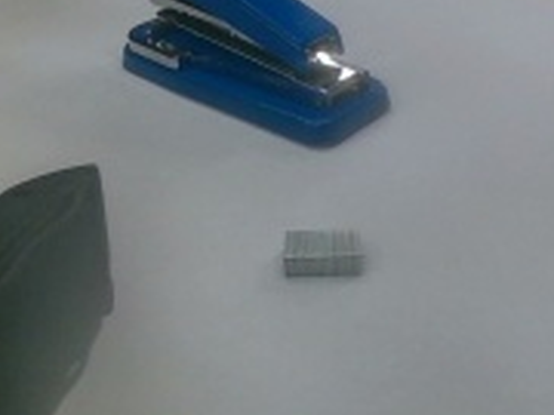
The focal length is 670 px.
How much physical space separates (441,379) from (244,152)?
125 millimetres

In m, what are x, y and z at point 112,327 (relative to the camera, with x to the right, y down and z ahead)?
(-0.046, 0.033, 0.199)

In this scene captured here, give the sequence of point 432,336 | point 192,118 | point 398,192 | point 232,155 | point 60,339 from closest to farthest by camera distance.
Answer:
point 60,339 < point 432,336 < point 398,192 < point 232,155 < point 192,118

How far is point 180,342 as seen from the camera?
0.192m

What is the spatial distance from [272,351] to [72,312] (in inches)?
4.21

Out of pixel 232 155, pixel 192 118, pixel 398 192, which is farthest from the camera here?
pixel 192 118

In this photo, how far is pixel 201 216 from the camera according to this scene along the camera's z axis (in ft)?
0.768

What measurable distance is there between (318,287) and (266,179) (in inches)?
2.31

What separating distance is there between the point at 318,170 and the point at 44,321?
178mm

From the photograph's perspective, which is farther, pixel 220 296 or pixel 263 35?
pixel 263 35

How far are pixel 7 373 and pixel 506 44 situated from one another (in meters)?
0.306

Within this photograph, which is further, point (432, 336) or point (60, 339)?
point (432, 336)

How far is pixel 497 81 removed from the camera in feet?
0.965

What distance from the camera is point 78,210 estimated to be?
8.6 centimetres

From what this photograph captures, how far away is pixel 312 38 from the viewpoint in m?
0.265

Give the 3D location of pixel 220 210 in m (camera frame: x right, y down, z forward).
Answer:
(-0.019, 0.001, 0.236)

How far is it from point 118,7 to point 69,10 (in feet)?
0.093

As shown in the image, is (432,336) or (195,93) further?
(195,93)

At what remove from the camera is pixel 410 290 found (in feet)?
0.653

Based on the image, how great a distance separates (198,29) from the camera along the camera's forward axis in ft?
0.987

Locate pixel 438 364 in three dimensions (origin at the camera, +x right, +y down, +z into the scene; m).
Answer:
(0.043, 0.041, 0.177)

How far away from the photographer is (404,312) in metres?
0.193

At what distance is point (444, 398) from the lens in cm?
16.9
